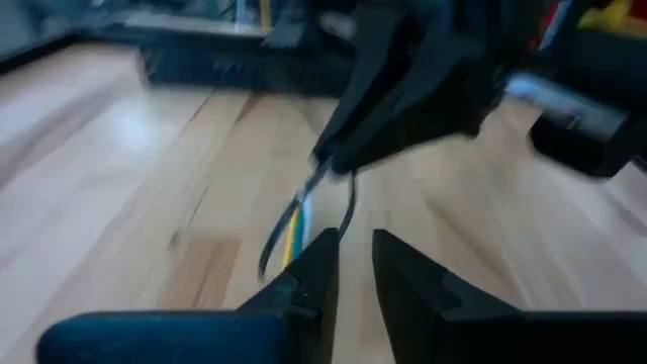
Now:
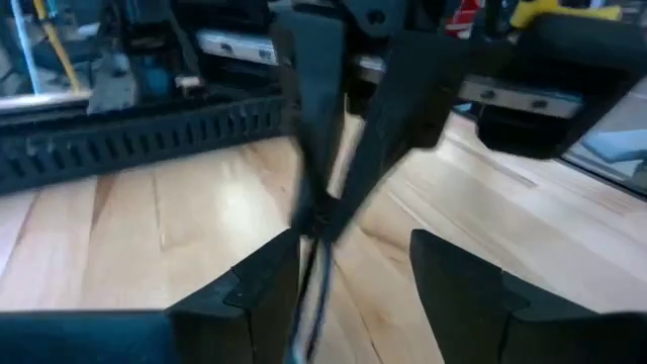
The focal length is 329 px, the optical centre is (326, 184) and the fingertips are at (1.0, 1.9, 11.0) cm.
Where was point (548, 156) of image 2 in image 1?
[596, 172]
